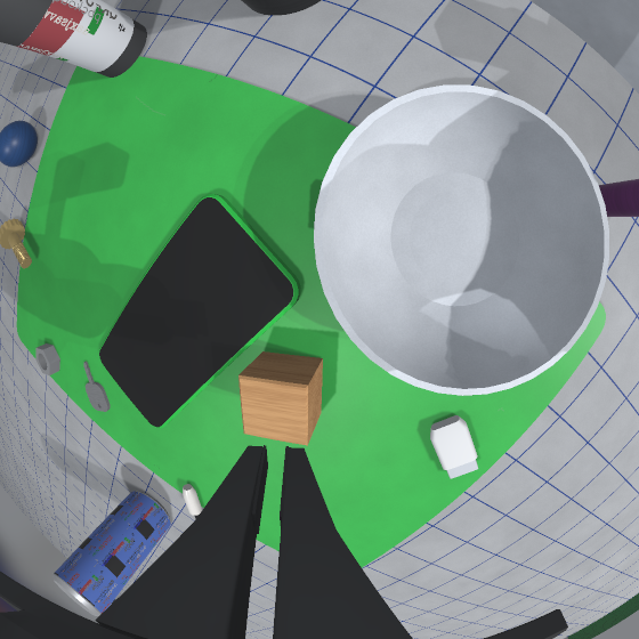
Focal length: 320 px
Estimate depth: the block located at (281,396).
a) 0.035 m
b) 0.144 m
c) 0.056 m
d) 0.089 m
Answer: b
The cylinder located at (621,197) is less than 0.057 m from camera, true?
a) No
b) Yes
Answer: a
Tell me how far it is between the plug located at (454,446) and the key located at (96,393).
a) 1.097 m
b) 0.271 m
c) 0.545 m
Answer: b
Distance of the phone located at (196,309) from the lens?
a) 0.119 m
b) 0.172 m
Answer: b
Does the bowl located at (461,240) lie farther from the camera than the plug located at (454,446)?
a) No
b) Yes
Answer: a
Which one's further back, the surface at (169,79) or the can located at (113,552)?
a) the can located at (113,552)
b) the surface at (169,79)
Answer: a
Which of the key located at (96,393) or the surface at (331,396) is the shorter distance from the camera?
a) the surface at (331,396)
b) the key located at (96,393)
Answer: a
